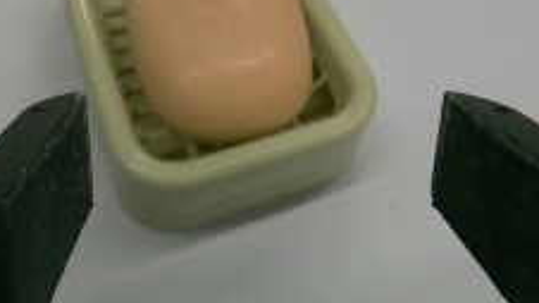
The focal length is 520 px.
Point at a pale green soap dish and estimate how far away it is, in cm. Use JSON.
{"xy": [187, 184], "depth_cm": 14.3}
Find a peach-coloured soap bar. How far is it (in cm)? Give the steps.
Location: (215, 25)
Opposite edges: (131, 48), (298, 7)
Span in the image = sqrt((298 - 131)^2 + (48 - 7)^2) = 172 px
Physical span ≈ 5.4 cm
Distance = focal length * physical span / span in the image = 520 * 5.4 / 172 = 16.3 cm
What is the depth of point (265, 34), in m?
0.15
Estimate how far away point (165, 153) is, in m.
0.16
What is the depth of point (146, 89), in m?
0.16
